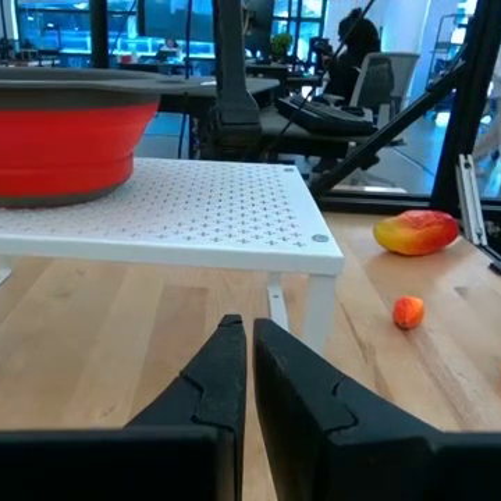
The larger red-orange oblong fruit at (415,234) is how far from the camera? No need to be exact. 57 cm
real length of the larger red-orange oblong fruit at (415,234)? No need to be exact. 11 cm
